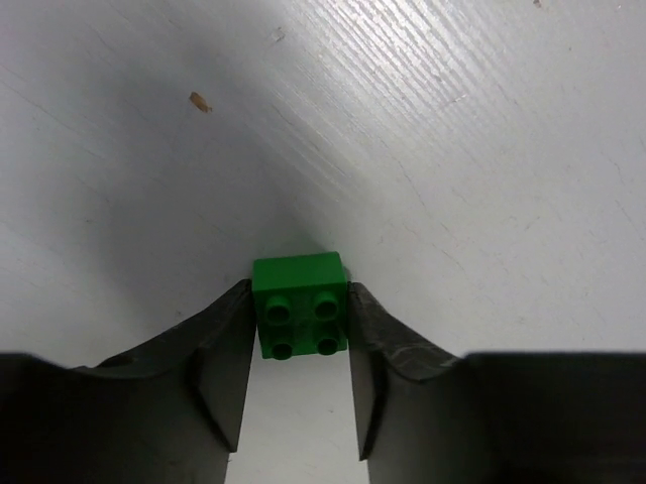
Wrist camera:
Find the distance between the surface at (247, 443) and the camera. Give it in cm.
19.8
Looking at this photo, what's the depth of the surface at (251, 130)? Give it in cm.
12.3
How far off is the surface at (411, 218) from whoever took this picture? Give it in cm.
14.5
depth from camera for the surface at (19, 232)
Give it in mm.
130
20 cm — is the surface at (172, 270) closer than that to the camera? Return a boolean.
true
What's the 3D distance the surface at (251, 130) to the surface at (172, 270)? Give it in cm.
5.9
